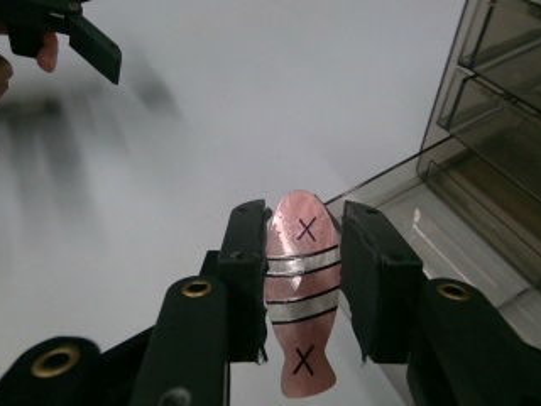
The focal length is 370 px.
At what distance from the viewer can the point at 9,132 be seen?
28.3cm

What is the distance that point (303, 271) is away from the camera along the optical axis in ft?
0.32

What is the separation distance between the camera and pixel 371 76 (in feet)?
0.89

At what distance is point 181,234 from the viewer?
0.675 feet

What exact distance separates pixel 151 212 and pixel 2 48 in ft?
0.96

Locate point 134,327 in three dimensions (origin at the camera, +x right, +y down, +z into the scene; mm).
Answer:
(-65, 60, 176)

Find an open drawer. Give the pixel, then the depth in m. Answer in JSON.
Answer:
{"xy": [459, 229], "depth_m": 0.186}

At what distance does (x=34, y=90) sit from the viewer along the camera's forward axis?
0.32 m

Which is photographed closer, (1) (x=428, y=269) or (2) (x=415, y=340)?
(2) (x=415, y=340)

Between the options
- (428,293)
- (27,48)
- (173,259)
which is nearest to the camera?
(428,293)

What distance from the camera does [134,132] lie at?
10.47 inches

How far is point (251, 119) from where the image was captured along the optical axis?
0.26m

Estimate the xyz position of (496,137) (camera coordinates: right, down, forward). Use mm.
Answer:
(94, -27, 154)

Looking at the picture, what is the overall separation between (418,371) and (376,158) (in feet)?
0.56

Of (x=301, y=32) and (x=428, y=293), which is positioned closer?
(x=428, y=293)

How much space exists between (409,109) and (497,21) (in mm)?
114

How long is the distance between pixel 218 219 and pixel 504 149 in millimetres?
142

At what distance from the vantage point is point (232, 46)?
12.72 inches
